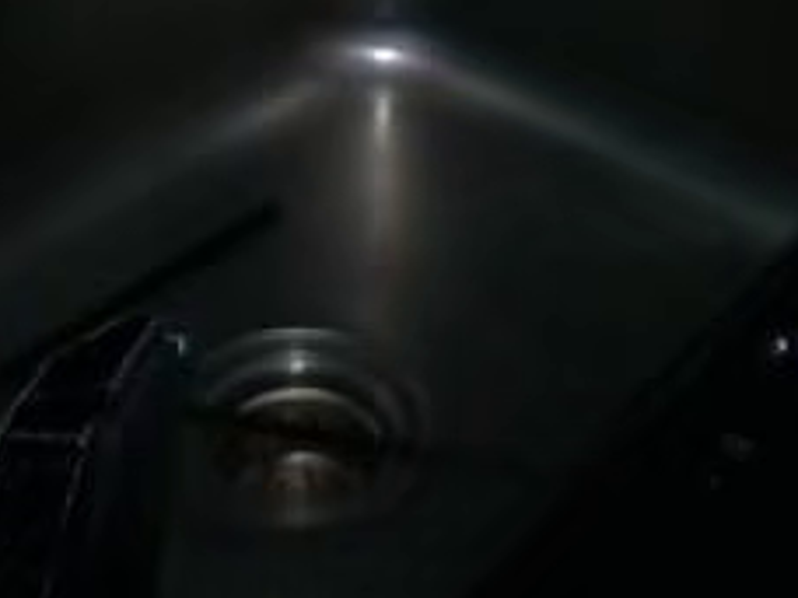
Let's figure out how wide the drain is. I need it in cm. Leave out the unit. 8.5
